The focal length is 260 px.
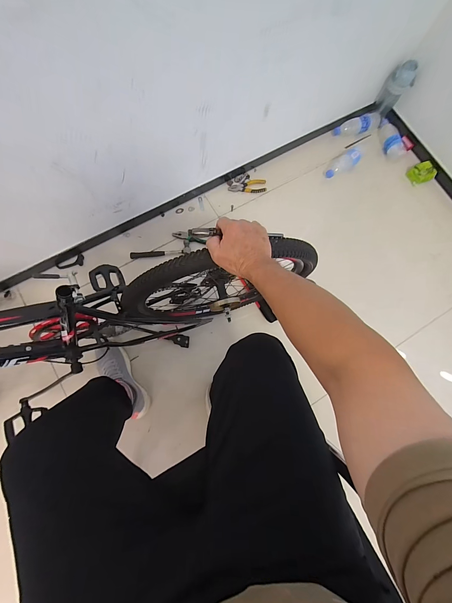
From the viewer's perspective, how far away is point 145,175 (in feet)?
2.816

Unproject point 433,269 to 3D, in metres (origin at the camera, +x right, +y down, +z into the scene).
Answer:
(0.823, -0.125, 1.040)

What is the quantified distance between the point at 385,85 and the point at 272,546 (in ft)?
4.942

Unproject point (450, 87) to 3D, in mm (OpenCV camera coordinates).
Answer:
(866, -827, 1013)

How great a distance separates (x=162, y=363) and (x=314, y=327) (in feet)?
2.519

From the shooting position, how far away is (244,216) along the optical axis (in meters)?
1.097

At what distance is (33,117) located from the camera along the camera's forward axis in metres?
0.545

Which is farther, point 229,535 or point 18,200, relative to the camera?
point 18,200

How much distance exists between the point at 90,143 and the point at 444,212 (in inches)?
52.15

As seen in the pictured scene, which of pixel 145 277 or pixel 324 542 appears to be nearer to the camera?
pixel 324 542

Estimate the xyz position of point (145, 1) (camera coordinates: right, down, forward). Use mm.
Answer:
(-149, -558, 488)

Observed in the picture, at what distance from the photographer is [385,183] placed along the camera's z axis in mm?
1170

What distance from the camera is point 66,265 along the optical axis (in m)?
1.000

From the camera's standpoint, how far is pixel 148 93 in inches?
24.38

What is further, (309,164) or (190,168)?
(309,164)

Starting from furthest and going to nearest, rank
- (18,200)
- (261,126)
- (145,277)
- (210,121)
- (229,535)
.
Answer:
(261,126)
(210,121)
(18,200)
(145,277)
(229,535)

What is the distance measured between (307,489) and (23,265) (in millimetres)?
1038

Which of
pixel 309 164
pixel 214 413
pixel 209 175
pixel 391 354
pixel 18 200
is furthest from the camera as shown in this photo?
pixel 309 164

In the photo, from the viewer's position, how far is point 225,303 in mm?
717

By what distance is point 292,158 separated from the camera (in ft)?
3.736

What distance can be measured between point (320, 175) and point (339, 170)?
3.07 inches

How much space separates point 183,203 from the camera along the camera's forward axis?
3.542ft

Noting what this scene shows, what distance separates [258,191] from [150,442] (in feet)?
3.401
